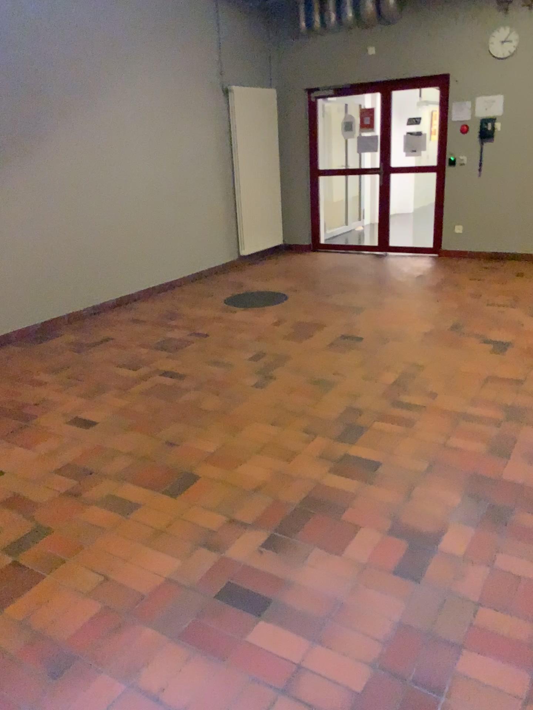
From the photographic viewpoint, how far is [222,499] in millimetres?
2641

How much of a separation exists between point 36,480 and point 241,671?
156 cm

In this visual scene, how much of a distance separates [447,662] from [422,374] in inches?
91.0

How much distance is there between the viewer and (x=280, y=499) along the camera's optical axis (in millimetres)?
2623

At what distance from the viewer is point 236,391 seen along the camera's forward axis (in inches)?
150

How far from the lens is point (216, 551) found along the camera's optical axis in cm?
230

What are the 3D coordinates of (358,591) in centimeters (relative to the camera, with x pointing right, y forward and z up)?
(32, 206, -85)

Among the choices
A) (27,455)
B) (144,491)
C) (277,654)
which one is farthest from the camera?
(27,455)

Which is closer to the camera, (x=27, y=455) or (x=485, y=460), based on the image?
(x=485, y=460)

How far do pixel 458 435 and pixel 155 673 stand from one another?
195 centimetres

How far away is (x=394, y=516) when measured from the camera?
2.46 m

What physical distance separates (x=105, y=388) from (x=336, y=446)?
5.62ft

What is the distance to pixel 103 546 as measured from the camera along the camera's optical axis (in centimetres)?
237

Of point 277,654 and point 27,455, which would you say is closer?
point 277,654

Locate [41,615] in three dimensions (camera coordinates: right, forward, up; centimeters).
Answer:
(-77, 202, -92)

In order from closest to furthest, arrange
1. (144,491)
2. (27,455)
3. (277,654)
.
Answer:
(277,654), (144,491), (27,455)

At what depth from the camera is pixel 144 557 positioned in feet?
7.51

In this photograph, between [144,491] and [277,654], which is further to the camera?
[144,491]

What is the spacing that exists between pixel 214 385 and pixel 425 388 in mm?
1358

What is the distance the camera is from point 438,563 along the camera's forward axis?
2176 millimetres

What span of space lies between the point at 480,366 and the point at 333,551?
2180 mm

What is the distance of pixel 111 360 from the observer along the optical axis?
446 centimetres

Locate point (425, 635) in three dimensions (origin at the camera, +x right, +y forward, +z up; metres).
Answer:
(0.50, 1.86, -0.91)
